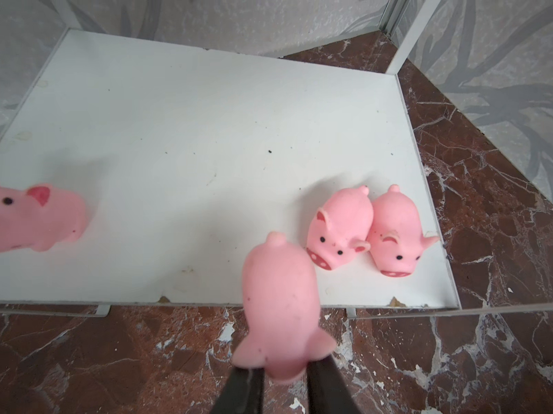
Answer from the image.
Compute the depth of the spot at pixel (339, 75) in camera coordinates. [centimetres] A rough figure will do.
Around 21cm
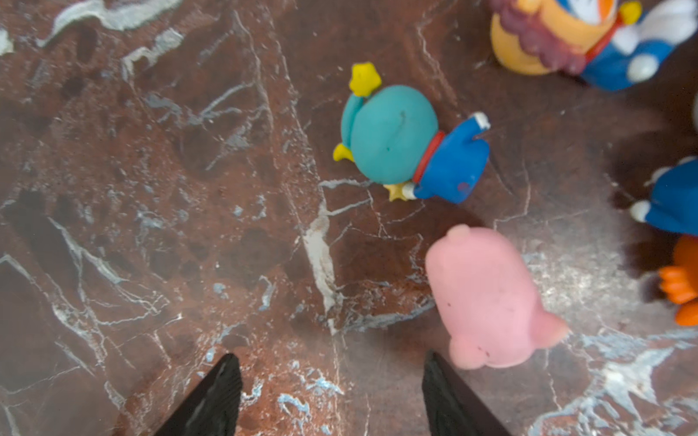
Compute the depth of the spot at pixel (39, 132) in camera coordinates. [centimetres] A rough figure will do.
Around 14cm
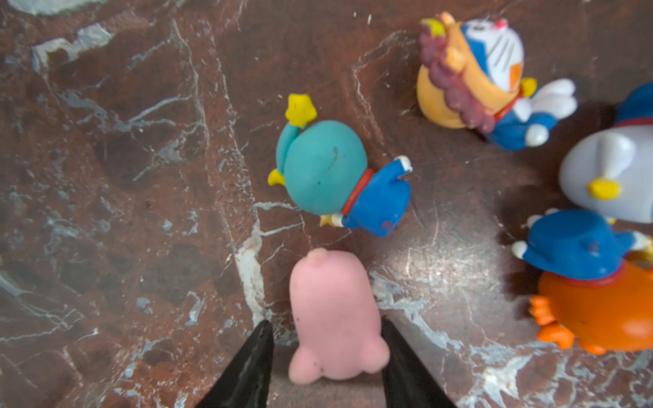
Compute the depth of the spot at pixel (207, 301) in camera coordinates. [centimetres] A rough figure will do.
Around 10cm
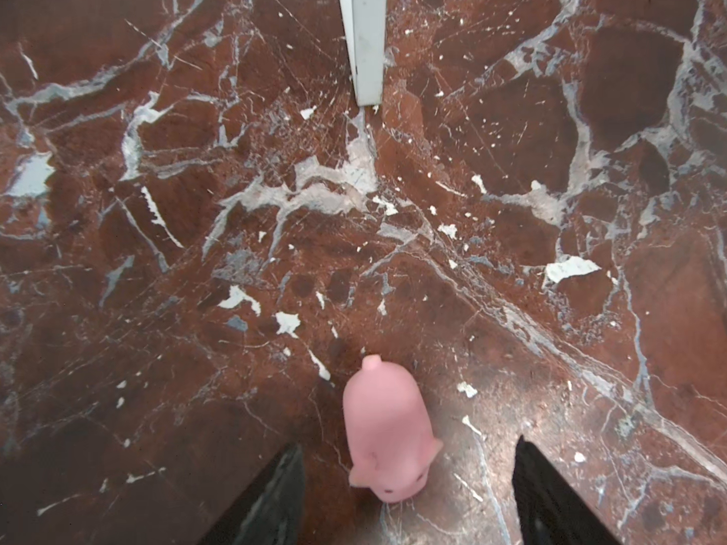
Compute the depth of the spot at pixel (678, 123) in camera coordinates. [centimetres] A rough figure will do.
Around 17cm
